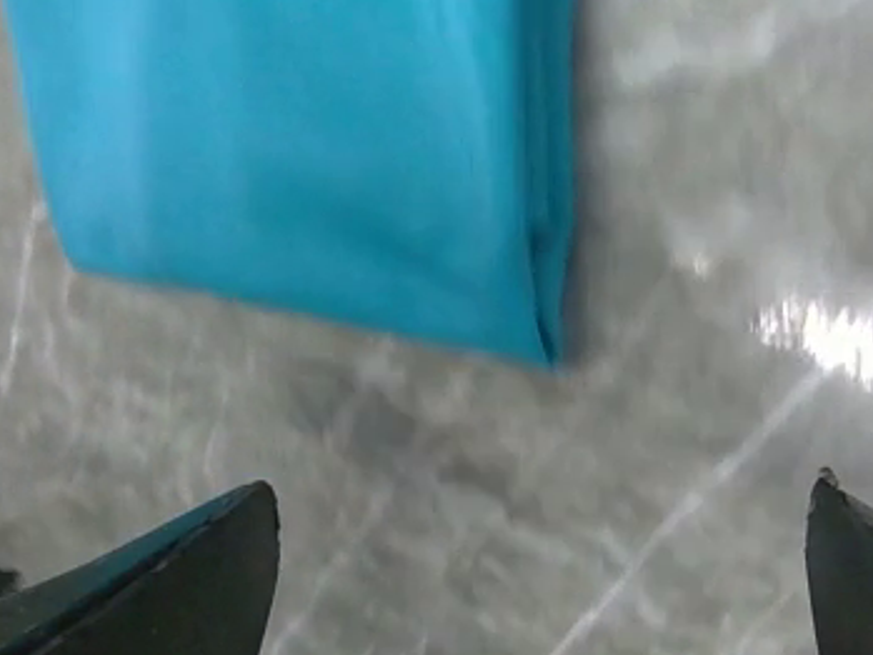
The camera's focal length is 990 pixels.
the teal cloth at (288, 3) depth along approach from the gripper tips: 16.8 cm.
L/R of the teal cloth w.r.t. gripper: Left.
